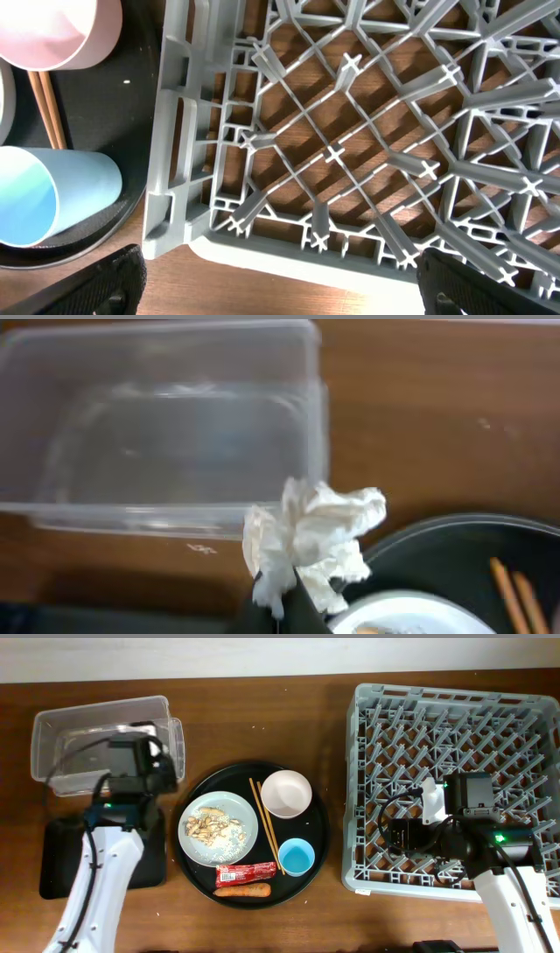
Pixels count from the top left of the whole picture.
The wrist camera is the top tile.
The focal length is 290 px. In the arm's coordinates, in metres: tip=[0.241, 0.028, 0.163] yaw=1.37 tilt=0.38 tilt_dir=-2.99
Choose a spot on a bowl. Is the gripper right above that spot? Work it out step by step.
Bowl: at (60, 32)
Going straight down, the gripper lands at: (303, 183)
Error right in the picture ≈ -0.246 m
Error up in the picture ≈ 0.147 m
Picture right, in the arm's axes = (cos(yaw), sin(yaw)) = (cos(1.37), sin(1.37)) = (0.199, 0.980)
Picture up, in the arm's axes = (-sin(yaw), cos(yaw)) = (-0.980, 0.199)
Move = error right × picture right + error up × picture up = -0.246 × (0.199, 0.980) + 0.147 × (-0.980, 0.199) = (-0.193, -0.212) m
Target = tip + move = (0.241, 0.028) + (-0.193, -0.212) = (0.048, -0.184) m
Distance to move = √((-0.193)² + (-0.212)²) = 0.287 m
Lined up (within 0.02 m)? 0.287 ≥ 0.02, so no
